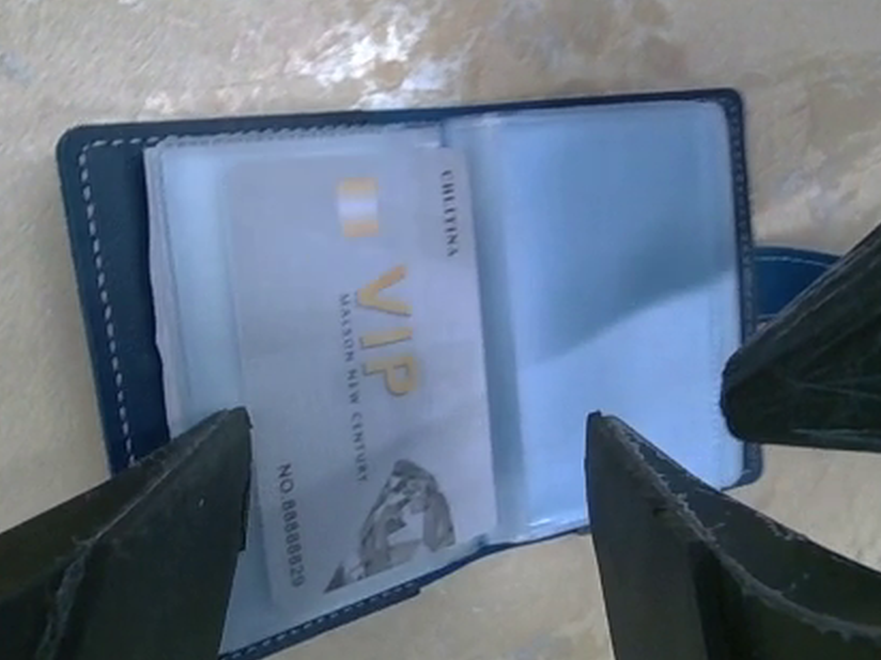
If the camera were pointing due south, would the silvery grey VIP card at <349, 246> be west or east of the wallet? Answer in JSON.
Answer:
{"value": "east"}
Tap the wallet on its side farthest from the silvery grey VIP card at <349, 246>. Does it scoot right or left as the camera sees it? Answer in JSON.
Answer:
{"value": "left"}
